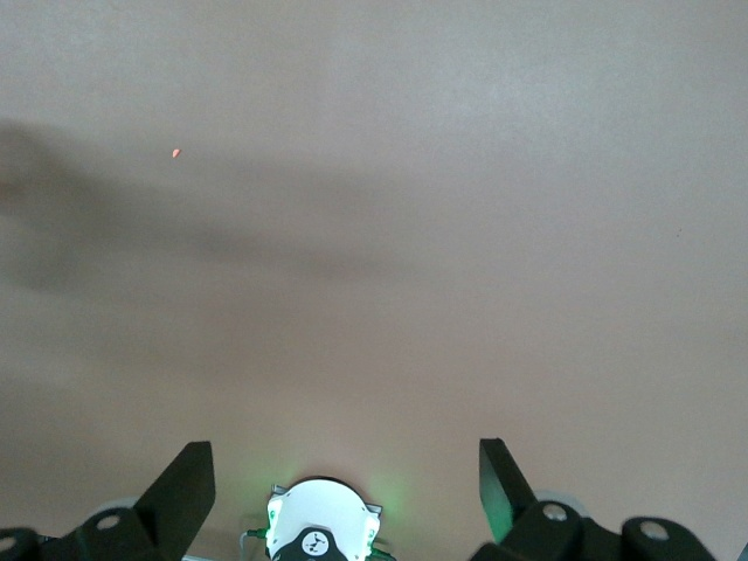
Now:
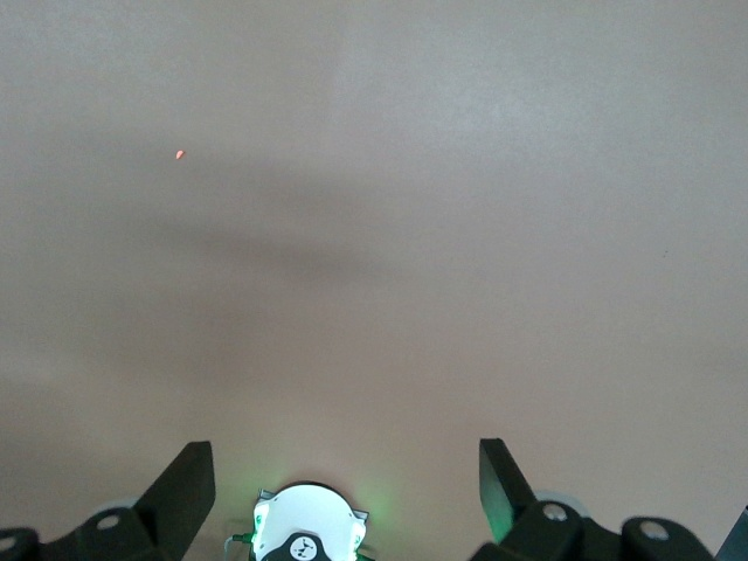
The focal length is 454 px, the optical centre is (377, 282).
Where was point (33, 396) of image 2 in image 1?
[49, 398]
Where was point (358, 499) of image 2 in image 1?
[371, 493]
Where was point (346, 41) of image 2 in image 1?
[336, 28]
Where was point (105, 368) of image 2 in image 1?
[116, 369]
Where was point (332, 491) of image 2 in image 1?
[344, 485]
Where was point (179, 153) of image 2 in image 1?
[175, 152]
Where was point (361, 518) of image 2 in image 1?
[375, 512]
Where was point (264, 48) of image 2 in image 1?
[254, 40]
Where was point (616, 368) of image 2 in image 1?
[631, 354]
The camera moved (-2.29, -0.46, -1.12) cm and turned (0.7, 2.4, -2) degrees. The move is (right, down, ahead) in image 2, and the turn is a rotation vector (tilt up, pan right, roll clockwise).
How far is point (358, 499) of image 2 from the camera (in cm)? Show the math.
In image 1: (371, 493)
Lens distortion: small
With the camera's turn undone = (371, 493) rotated by (-0.7, -2.4, 2) degrees = (344, 499)
Shift in x = 344 - 358 = -14 px
Pixels from centre = 344 - 377 = -33 px
Depth = (focal length * move right - pixels from centre * move ahead) / shift = (454 * (-2.29) - (-33) * (-1.12)) / (-14) = (-1039.66 - 36.96) / (-14) = -1076.62 / (-14) = 76.9 cm
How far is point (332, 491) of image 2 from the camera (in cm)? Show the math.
In image 1: (344, 485)
Lens distortion: small
With the camera's turn undone = (344, 485) rotated by (-0.7, -2.4, 2) degrees = (317, 491)
Shift in x = 317 - 332 = -15 px
Pixels from centre = 317 - 377 = -60 px
Depth = (focal length * move right - pixels from centre * move ahead) / shift = (454 * (-2.29) - (-60) * (-1.12)) / (-15) = (-1039.66 - 67.2) / (-15) = -1106.86 / (-15) = 73.8 cm
